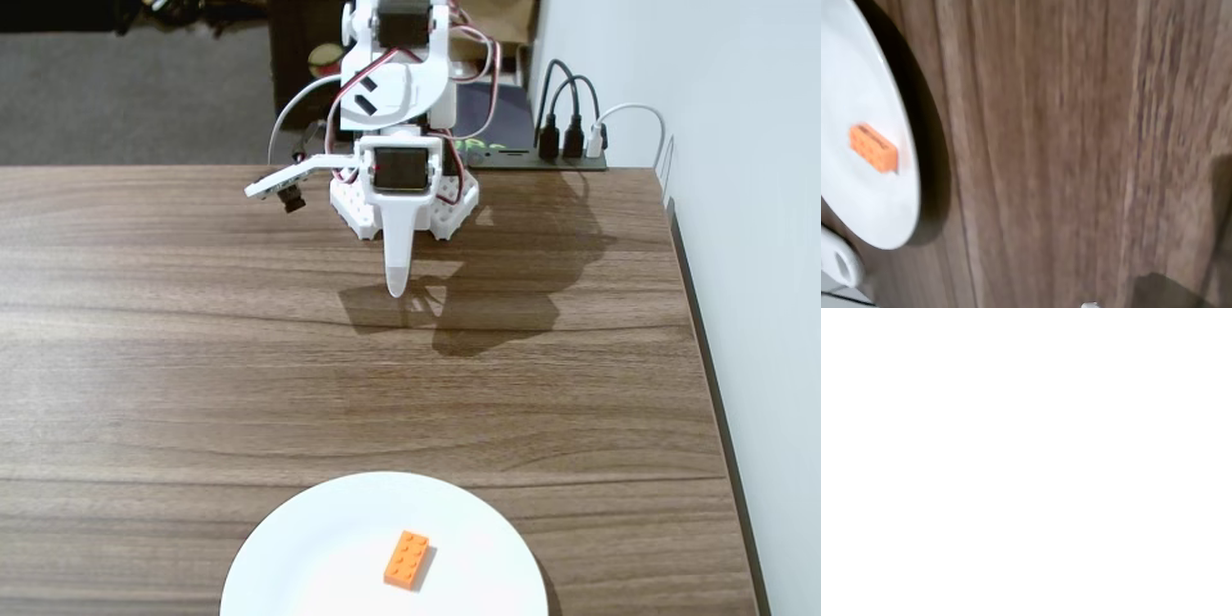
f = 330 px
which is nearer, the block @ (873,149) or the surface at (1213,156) the surface at (1213,156)
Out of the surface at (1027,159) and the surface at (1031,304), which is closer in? the surface at (1027,159)
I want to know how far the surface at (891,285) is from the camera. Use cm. 34.2 cm
